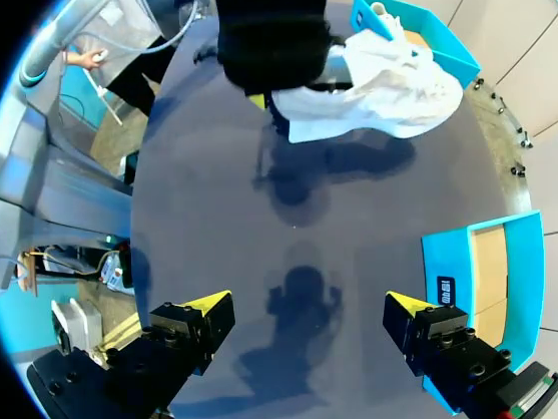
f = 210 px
For my depth test, please say which of the shoe at pixel x=386, y=87 and the spot at x=216, y=258 is the farther object. Reply in plain English. Answer: It's the spot at x=216, y=258.
As seen in the photo, which lies farther from the camera: the spot at x=277, y=161 or the spot at x=208, y=308? Reply in plain English. Answer: The spot at x=277, y=161 is the farther one.
Which has the larger distance to the camera, the spot at x=469, y=234 or the spot at x=390, y=321? Reply in plain English. Answer: The spot at x=469, y=234, it's more distant.
Between the spot at x=277, y=161 and the shoe at pixel x=386, y=87, what's the distance? Reply in plain English. Answer: 10.3 inches
So how far away from us is the spot at x=392, y=355 in this picture? Reply in plain English. Answer: Its depth is about 11.9 inches.
What is the distance between the camera and the spot at x=181, y=375? Reply in plain English. Answer: Estimated at 2.0 inches.
What's the straight distance from the spot at x=208, y=308 over to the spot at x=216, y=258? Reply in plain English. Answer: About 12.4 inches, straight-line.
